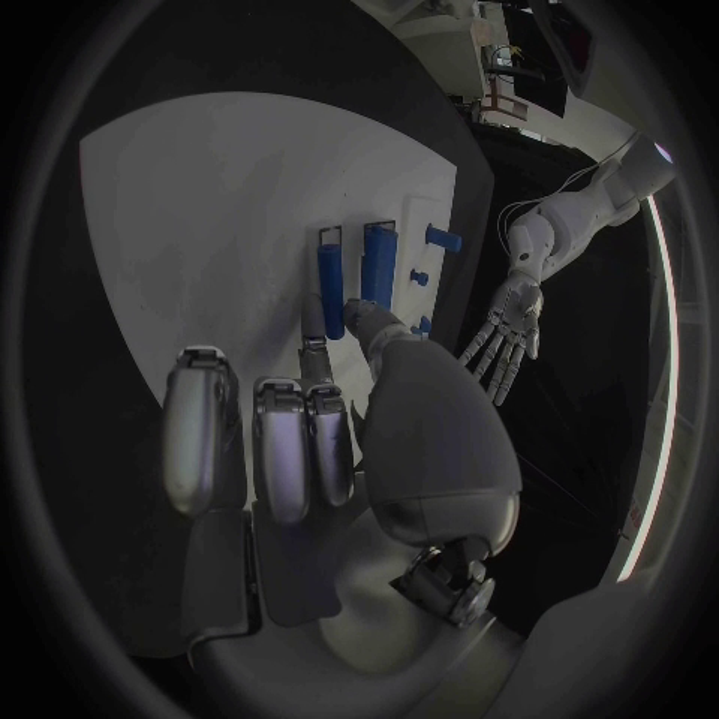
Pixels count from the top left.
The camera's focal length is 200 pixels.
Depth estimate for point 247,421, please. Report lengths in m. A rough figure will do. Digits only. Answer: 0.14
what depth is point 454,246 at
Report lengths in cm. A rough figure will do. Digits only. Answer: 20
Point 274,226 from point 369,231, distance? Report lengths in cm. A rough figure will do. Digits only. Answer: 7
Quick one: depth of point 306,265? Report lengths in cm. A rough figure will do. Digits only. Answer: 13
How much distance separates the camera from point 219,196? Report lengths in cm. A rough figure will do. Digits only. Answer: 7
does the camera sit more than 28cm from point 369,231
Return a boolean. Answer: False
